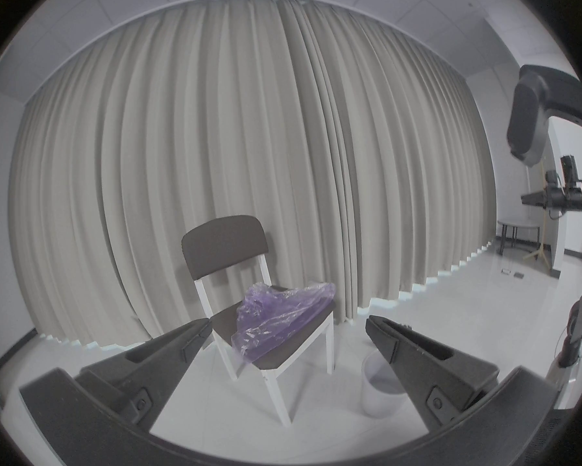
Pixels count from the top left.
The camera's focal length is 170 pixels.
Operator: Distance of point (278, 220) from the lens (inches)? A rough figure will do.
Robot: 35 in.
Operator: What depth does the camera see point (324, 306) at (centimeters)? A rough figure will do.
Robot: 57 cm.
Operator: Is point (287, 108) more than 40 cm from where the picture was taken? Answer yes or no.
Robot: Yes.
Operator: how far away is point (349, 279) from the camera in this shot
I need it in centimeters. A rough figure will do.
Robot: 99 cm.
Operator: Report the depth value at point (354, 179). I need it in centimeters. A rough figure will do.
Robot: 102 cm.
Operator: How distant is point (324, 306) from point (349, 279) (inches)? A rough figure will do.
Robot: 19 in.
